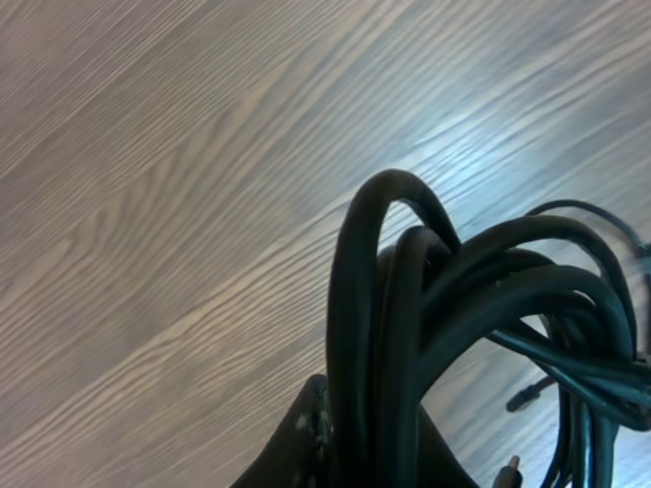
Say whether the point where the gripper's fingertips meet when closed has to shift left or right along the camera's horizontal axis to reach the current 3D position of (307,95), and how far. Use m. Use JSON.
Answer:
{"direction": "left", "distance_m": 0.023}

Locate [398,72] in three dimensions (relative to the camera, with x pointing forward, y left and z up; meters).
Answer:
(0.340, -0.057, 0.134)

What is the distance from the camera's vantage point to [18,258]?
0.431 metres

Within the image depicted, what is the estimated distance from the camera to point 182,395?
378 millimetres

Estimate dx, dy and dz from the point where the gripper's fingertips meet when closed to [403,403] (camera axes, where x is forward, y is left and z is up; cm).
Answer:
(-2.4, -0.4, 0.8)

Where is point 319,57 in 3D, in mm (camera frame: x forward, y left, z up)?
(358, 4, 151)

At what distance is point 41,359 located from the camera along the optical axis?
0.419 metres

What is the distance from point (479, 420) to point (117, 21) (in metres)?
0.457

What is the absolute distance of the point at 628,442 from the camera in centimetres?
28.3

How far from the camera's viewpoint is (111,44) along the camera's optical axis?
0.414m

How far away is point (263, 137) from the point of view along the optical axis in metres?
0.368

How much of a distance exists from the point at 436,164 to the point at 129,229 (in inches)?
10.51

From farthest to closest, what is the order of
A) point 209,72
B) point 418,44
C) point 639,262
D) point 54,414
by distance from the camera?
point 54,414 > point 209,72 > point 418,44 > point 639,262

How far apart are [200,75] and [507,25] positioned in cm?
25.4

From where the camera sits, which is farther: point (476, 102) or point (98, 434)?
point (98, 434)

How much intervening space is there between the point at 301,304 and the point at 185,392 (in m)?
0.126

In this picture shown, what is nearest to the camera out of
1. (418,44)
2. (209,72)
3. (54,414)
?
(418,44)

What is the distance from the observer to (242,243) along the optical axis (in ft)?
1.211

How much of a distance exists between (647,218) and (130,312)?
413 mm

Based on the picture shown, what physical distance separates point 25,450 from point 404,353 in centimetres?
47.5

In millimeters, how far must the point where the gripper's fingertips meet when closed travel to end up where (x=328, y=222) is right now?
260

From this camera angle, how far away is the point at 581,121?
0.301 meters

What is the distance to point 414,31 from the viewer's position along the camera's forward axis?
0.338 m

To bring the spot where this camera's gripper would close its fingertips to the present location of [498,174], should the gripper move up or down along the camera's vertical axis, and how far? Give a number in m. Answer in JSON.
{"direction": "up", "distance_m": 0.086}

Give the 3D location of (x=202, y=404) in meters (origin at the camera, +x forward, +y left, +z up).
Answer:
(0.372, 0.100, -0.132)

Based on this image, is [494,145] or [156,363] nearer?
[494,145]

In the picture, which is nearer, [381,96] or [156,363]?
[381,96]
